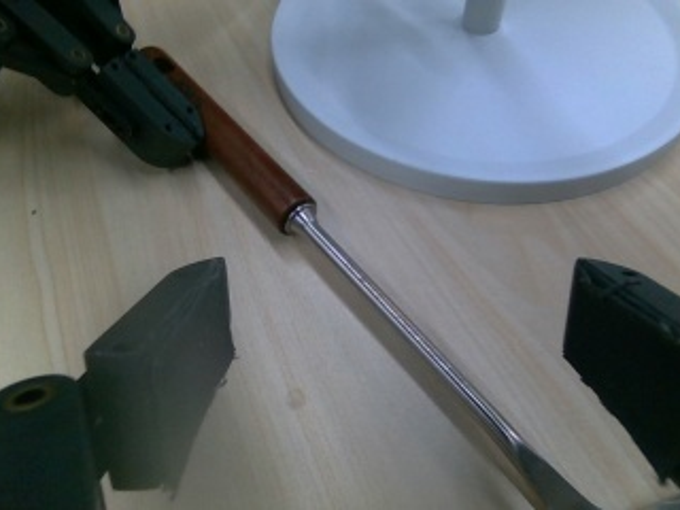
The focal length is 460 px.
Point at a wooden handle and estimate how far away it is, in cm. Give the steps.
Pixel: (275, 194)
Endpoints: (206, 149), (233, 122)
Span in the image = sqrt((233 - 206)**2 + (149 - 122)**2) = 38 px
True span ~ 1.5 cm
Distance = focal length * true span / span in the image = 460 * 1.5 / 38 = 18.2 cm
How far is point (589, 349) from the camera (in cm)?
8.8
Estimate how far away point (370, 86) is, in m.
0.201
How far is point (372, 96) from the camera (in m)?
0.197
